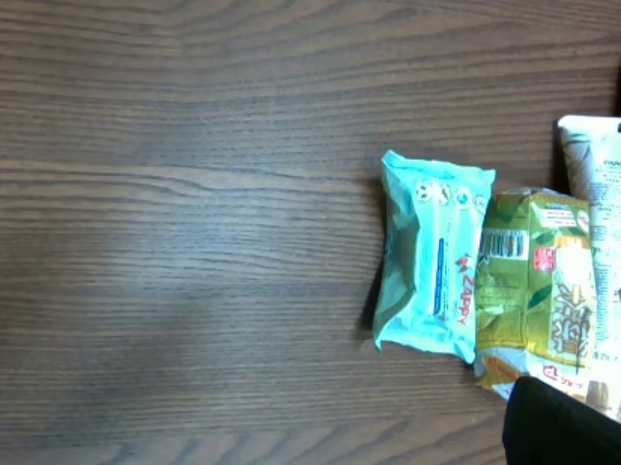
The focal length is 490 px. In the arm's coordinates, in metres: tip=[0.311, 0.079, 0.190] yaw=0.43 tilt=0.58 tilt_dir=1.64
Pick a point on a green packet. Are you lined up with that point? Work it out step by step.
Green packet: pixel (534, 267)
Going straight down, the gripper lands at: (162, 314)
Offset right in the picture ≈ 0.235 m
Offset up in the picture ≈ 0.030 m
Picture right, in the arm's axes = (cos(yaw), sin(yaw)) = (cos(0.43), sin(0.43)) = (0.909, 0.417)
Picture up, in the arm's axes = (-sin(yaw), cos(yaw)) = (-0.417, 0.909)
Move = offset right × picture right + offset up × picture up = 0.235 × (0.909, 0.417) + 0.030 × (-0.417, 0.909) = (0.201, 0.125) m
New position = tip + move = (0.311, 0.079) + (0.201, 0.125) = (0.512, 0.204) m
Distance to move = √(0.201² + 0.125²) = 0.237 m
Lined up (within 0.02 m)? 0.237 ≥ 0.02, so no
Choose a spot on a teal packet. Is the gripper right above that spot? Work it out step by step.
Teal packet: pixel (438, 191)
Going straight down, the gripper lands at: (162, 314)
Offset right in the picture ≈ 0.166 m
Offset up in the picture ≈ 0.076 m
Picture right, in the arm's axes = (cos(yaw), sin(yaw)) = (cos(0.43), sin(0.43)) = (0.909, 0.417)
Picture up, in the arm's axes = (-sin(yaw), cos(yaw)) = (-0.417, 0.909)
Move = offset right × picture right + offset up × picture up = 0.166 × (0.909, 0.417) + 0.076 × (-0.417, 0.909) = (0.119, 0.138) m
New position = tip + move = (0.311, 0.079) + (0.119, 0.138) = (0.430, 0.217) m
Distance to move = √(0.119² + 0.138²) = 0.182 m
Lined up (within 0.02 m)? 0.182 ≥ 0.02, so no
